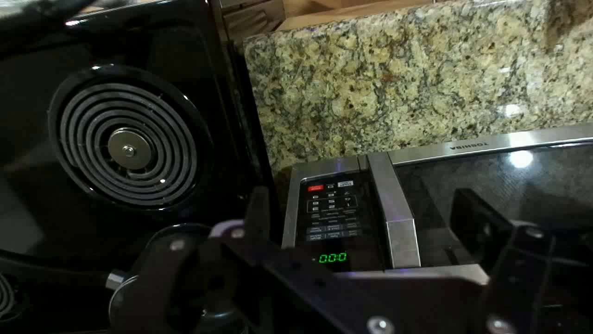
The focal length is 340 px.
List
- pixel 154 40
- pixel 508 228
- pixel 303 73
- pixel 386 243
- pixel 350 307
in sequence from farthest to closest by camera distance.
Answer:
pixel 303 73
pixel 154 40
pixel 386 243
pixel 508 228
pixel 350 307

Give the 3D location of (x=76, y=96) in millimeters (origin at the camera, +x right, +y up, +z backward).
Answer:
(-290, 93, -445)

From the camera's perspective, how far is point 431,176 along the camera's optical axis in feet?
1.390

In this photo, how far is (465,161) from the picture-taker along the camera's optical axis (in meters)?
0.438

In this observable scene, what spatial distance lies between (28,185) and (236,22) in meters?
0.409

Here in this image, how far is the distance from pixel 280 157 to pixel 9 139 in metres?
0.394

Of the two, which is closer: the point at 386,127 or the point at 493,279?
the point at 493,279

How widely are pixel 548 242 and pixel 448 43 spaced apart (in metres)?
0.410

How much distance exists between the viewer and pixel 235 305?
0.372 feet

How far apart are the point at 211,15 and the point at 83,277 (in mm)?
400

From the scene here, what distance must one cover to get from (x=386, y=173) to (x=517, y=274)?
29.5 centimetres

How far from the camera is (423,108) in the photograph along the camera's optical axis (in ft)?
1.624

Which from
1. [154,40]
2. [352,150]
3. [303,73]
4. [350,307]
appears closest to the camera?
[350,307]

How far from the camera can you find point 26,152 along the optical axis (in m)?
0.500

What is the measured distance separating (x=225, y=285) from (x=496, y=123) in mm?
509

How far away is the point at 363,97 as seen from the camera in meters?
0.492

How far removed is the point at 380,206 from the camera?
0.335 meters

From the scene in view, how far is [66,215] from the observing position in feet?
1.805

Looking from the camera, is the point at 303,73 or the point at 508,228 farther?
the point at 303,73

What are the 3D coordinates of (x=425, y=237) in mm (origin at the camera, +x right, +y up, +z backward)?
(126, -69, -337)

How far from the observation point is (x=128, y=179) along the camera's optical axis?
1.631 feet

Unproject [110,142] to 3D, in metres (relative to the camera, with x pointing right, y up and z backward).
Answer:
(-0.260, 0.035, -0.470)

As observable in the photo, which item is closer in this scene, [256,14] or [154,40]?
[154,40]
